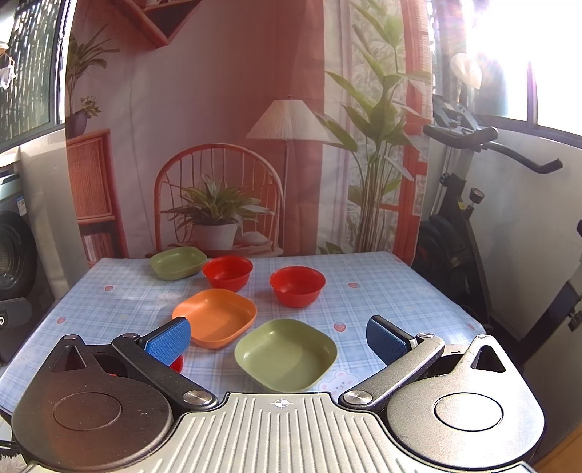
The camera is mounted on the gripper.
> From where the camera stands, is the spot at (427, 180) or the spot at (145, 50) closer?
spot at (145, 50)
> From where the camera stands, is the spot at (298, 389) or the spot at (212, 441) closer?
spot at (212, 441)
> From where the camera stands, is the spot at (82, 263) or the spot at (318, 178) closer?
spot at (318, 178)
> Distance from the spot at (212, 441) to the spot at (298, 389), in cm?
37.1
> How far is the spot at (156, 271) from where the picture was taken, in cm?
64.0
